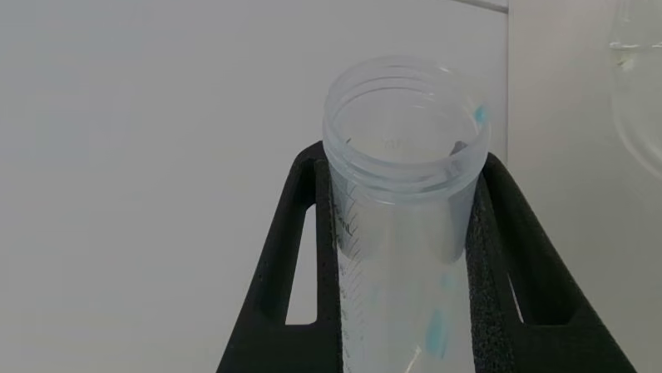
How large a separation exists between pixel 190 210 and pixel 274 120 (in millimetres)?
81

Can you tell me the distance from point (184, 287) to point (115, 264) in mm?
42

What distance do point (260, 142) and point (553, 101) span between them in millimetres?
201

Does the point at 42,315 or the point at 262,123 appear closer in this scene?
the point at 42,315

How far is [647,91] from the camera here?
0.278 metres

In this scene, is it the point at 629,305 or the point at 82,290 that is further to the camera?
the point at 82,290

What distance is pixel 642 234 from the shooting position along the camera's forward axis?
26.9 cm

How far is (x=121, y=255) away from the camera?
323 millimetres

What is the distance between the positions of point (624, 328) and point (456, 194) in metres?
0.221

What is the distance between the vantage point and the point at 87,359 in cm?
30.5

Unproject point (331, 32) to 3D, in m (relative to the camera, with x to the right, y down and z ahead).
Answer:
(0.001, -0.112, 0.387)

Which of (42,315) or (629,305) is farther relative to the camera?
(42,315)

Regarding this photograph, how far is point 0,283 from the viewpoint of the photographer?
1.011 ft

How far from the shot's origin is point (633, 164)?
0.283 meters

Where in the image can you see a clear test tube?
[405, 156]

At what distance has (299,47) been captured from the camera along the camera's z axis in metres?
0.379

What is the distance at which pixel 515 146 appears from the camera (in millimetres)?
402

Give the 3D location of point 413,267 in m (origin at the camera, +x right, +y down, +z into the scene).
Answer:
(0.019, 0.018, 0.120)
